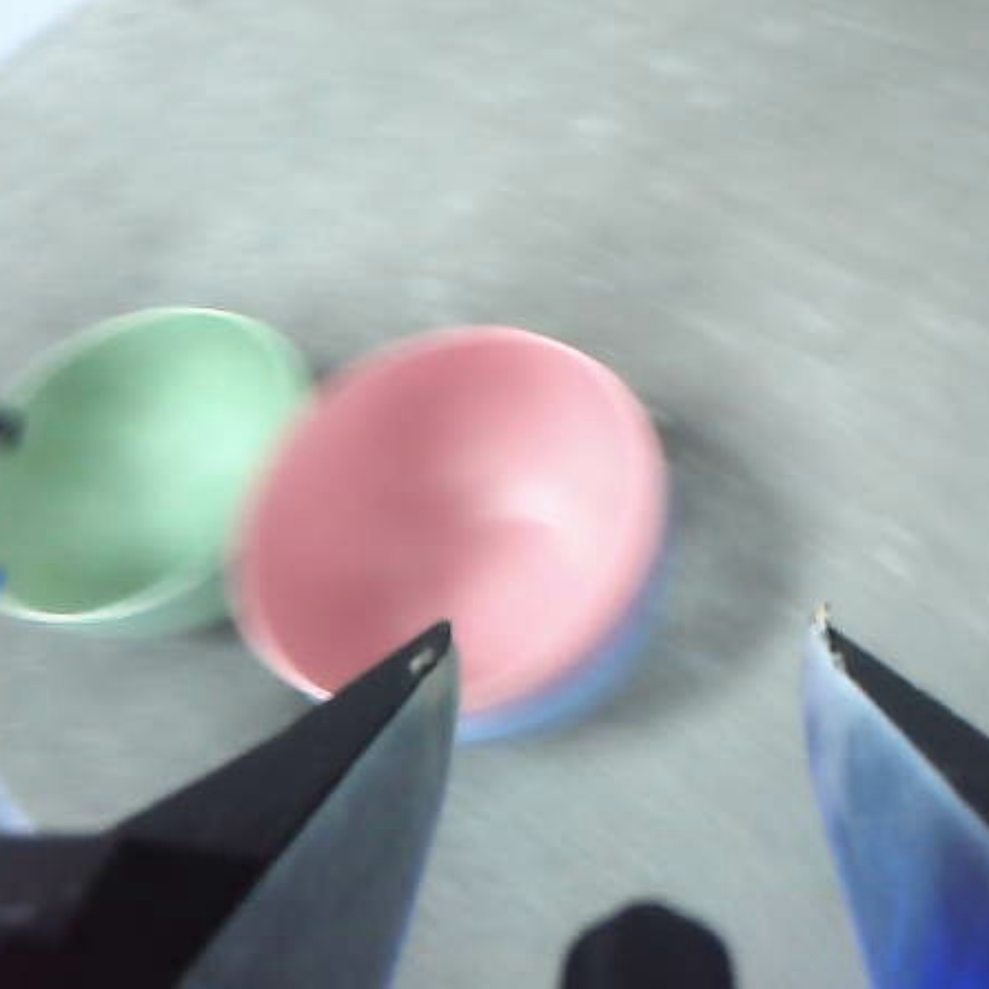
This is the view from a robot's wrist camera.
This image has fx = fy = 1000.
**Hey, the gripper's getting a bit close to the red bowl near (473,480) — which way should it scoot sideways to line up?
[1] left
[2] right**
1

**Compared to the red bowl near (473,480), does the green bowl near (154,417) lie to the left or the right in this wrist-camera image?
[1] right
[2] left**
2

